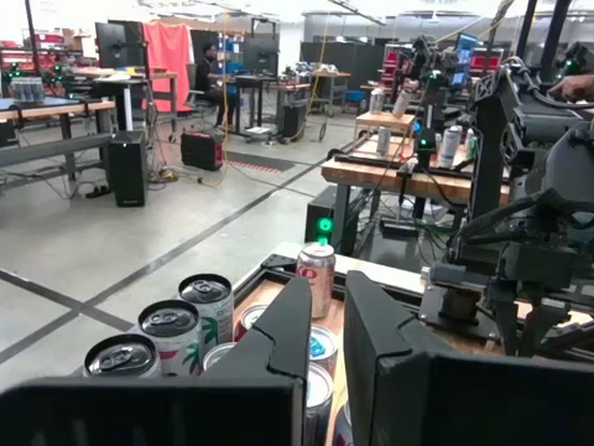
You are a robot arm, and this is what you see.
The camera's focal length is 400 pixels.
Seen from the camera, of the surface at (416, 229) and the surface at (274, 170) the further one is the surface at (274, 170).
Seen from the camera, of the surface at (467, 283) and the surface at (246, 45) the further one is the surface at (246, 45).
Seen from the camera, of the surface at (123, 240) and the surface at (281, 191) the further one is the surface at (281, 191).
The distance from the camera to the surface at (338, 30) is 17.5 ft.
